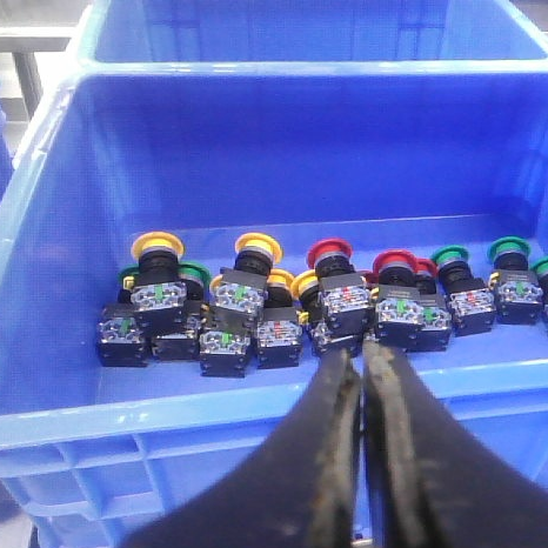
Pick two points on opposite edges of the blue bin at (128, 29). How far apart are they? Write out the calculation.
True size ≈ 42.6 cm
Opposite edges: (84, 31), (539, 31)
Size in the image = 539 - 84 = 455 px
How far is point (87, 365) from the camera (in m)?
0.401
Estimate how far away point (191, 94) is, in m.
0.465
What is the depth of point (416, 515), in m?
0.064
